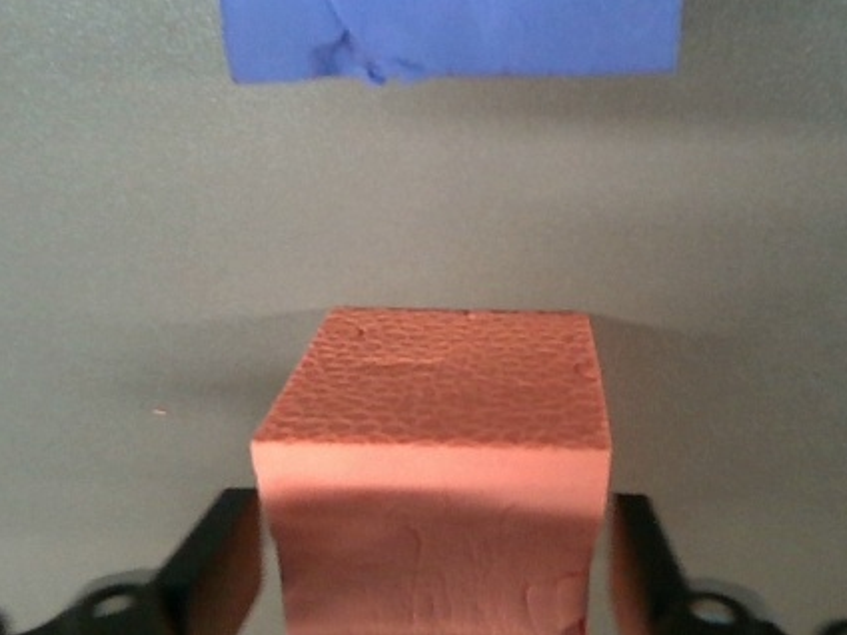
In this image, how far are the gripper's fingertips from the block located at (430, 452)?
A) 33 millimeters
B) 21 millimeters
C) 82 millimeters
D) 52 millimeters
D) 52 millimeters
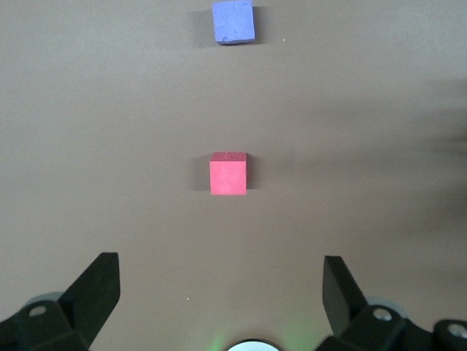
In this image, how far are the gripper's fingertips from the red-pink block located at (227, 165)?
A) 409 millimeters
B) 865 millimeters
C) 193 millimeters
A) 409 millimeters
